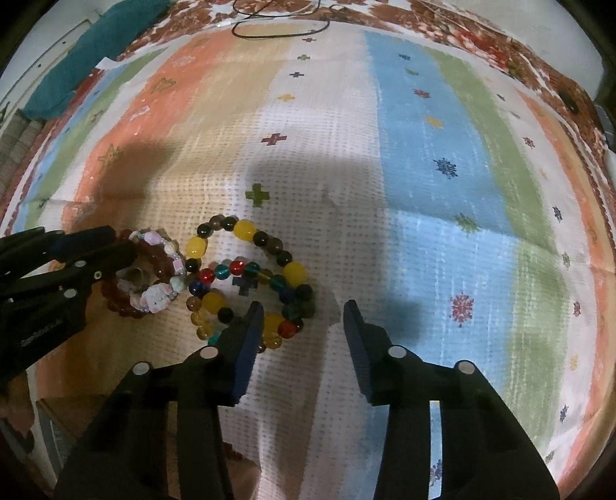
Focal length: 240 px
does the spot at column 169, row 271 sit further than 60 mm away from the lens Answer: yes
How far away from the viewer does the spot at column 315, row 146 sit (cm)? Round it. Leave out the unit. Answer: 16
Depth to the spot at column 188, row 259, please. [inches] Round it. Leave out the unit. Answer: 5
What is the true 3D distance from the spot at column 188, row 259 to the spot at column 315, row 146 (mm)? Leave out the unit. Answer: 121
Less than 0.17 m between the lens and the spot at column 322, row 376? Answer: yes
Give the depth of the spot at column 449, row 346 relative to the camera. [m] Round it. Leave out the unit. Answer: 0.12
